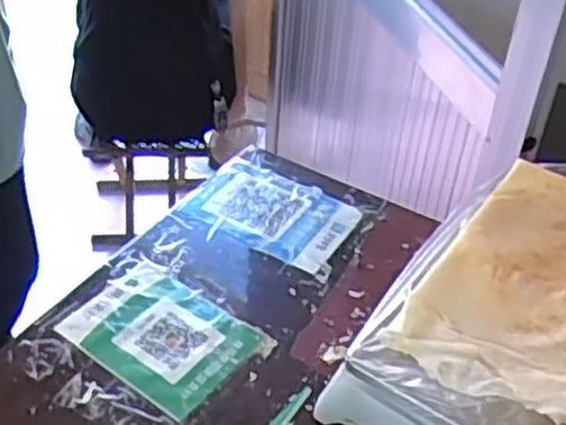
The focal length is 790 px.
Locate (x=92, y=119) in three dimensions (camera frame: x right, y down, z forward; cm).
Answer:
(-43.3, -21.1, 180.1)

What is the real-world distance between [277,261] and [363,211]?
0.136 metres

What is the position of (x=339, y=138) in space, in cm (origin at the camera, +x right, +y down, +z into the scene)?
(14.4, -18.7, 202.1)

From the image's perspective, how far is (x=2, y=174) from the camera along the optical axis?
1135mm

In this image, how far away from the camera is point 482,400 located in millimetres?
598

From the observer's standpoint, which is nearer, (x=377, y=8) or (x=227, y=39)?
(x=377, y=8)

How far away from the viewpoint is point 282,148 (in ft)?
6.789

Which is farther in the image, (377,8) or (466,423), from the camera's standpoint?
(377,8)

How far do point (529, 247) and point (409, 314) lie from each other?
140 millimetres

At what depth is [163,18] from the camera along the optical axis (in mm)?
1721

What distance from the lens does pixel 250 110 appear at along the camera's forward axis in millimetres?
2141

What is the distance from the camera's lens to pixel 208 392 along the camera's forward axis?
29.70 inches

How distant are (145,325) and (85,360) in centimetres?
7.0

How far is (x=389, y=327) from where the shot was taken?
25.80 inches

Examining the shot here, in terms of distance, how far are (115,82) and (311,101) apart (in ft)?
1.580

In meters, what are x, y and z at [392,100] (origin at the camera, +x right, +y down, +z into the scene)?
(0.265, -0.271, 1.924)

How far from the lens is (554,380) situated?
0.602m

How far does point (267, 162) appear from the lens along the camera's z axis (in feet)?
3.393

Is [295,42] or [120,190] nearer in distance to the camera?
[295,42]

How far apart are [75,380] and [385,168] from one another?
146.0 centimetres

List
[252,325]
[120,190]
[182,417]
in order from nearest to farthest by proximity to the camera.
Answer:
[182,417], [252,325], [120,190]

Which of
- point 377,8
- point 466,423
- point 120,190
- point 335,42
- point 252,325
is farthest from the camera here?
point 120,190

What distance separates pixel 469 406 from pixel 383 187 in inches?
62.20
